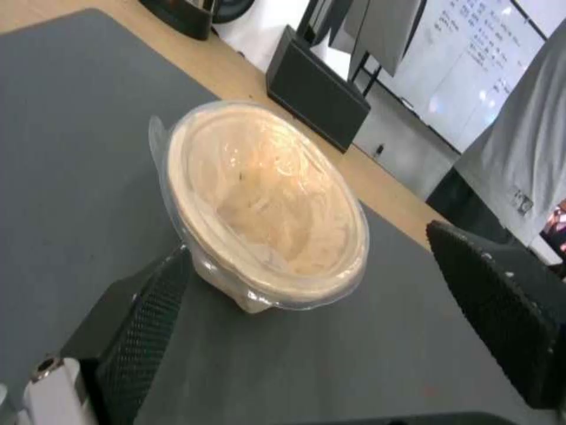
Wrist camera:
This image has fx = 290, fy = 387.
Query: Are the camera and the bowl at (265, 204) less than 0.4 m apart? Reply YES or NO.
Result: YES
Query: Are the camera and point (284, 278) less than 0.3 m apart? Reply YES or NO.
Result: YES
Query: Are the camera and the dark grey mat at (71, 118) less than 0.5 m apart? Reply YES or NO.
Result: YES
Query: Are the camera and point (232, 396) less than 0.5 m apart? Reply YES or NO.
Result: YES
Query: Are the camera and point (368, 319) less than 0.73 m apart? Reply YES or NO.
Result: YES
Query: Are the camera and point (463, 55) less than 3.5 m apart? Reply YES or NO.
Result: YES
